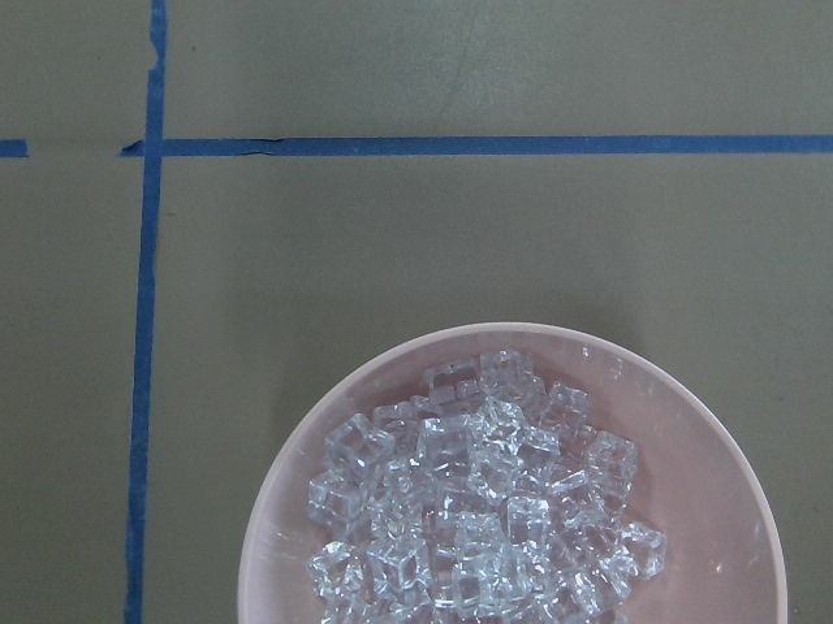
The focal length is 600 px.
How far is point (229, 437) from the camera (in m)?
0.33
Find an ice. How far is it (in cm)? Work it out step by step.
Location: (359, 445)
Edges: (337, 466), (378, 427)
Size in the image = sqrt((378 - 337)^2 + (466 - 427)^2) = 57 px
Physical size: about 2.5 cm
Distance from the camera = focal length * physical size / size in the image = 600 * 2.5 / 57 = 26.3 cm
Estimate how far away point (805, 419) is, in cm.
32.3
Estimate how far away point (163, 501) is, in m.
0.33
